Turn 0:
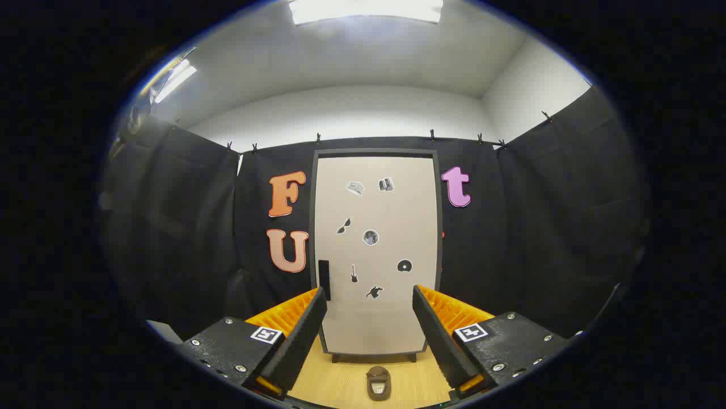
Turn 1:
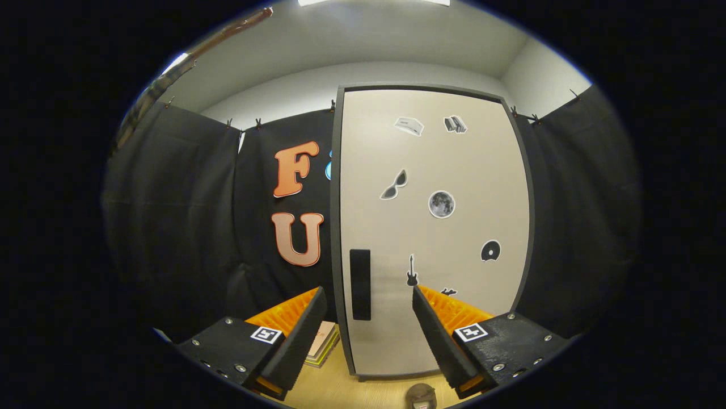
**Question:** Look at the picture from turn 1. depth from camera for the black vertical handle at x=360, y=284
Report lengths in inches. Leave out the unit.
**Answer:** 10

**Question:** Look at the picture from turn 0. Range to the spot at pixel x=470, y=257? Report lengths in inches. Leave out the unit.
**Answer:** 38

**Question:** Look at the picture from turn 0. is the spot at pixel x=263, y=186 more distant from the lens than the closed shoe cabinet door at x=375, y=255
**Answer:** Yes.

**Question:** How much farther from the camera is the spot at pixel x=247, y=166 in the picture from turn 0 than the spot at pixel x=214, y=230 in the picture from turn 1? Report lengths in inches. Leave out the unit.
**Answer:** 17

